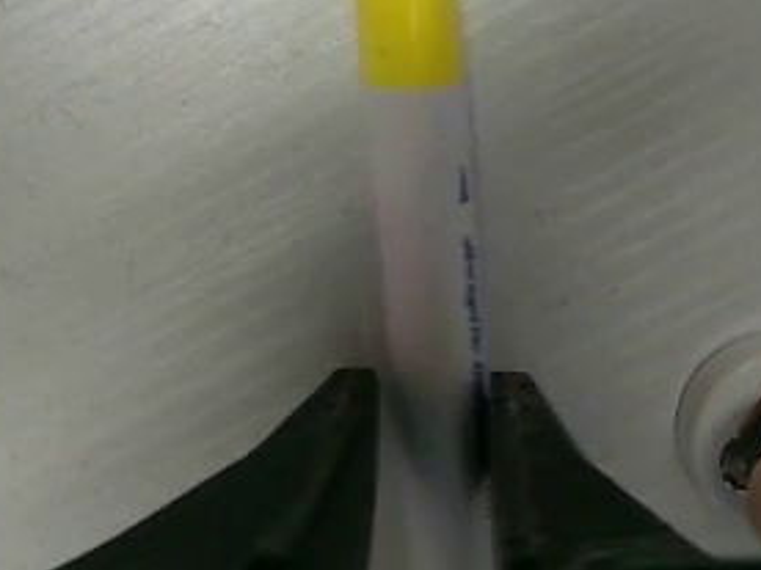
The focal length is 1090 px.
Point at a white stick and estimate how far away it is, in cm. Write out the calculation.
Location: (425, 207)
Endpoints: (382, 278), (478, 270)
Apparent size = √((478 - 382)² + (278 - 270)²) = 96 px
True size ≈ 1.3 cm
Depth = focal length × true size / apparent size = 1090 × 1.3 / 96 = 14.8 cm
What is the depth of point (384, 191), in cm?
14.2
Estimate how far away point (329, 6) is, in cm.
13.7
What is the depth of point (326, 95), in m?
0.140
